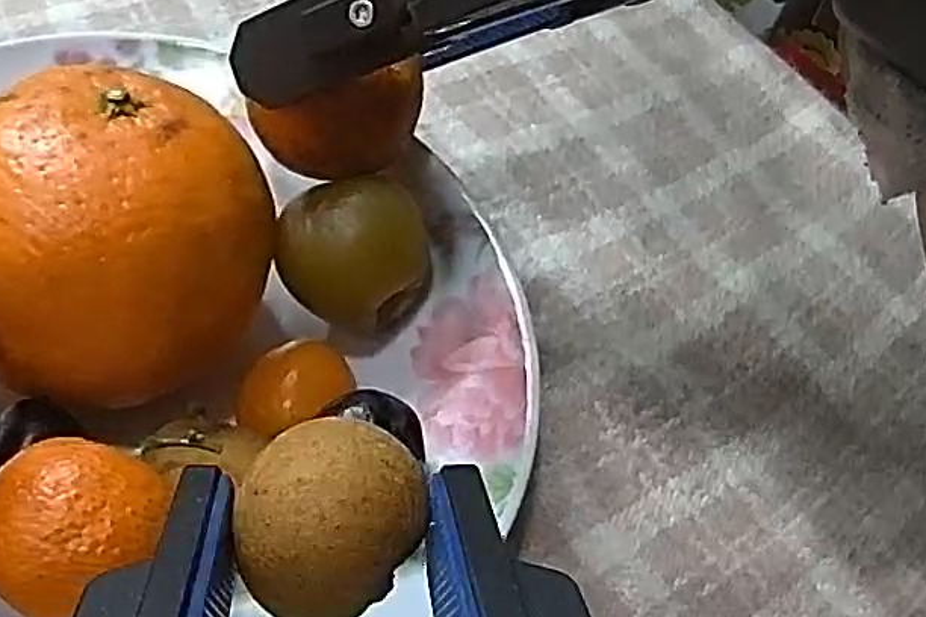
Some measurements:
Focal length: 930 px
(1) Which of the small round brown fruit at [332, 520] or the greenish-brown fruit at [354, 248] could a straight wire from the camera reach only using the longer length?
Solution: the greenish-brown fruit
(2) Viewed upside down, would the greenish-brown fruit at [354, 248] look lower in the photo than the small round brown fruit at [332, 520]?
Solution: yes
